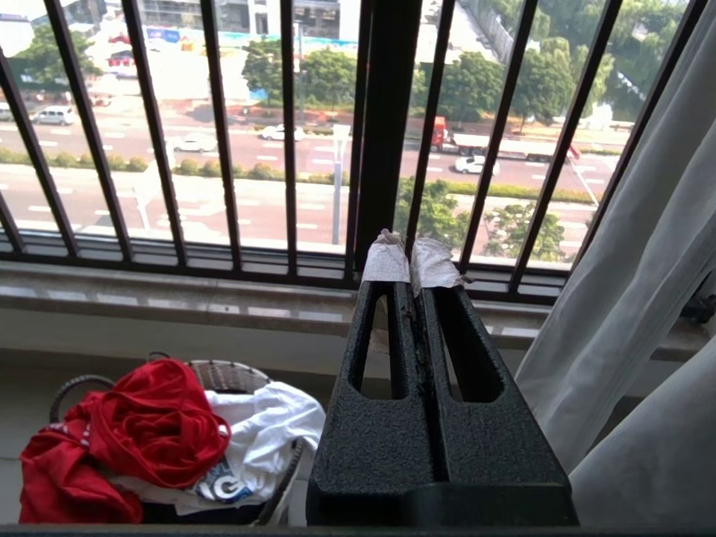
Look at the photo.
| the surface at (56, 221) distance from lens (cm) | 107.6 |
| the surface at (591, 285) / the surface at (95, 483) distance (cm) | 74.3 |
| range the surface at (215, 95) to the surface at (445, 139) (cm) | 43.4 |
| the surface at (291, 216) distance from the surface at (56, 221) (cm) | 52.1 |
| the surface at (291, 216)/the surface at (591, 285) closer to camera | surface at (591, 285) |
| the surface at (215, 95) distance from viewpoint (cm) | 88.3 |
